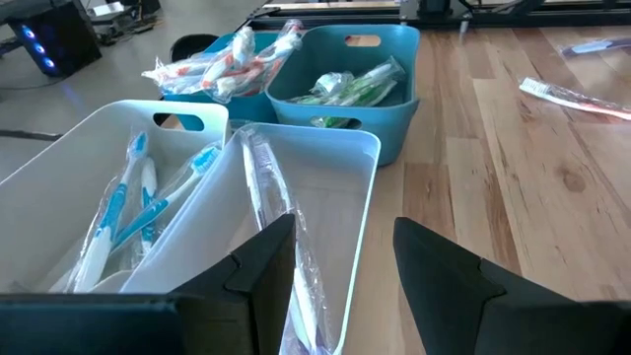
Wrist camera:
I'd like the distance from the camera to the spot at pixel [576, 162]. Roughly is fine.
31 centimetres.
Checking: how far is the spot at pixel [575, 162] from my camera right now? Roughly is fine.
31 centimetres.
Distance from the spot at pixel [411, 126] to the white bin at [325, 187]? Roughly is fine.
14 centimetres.
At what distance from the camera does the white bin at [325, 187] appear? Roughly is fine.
31 centimetres.
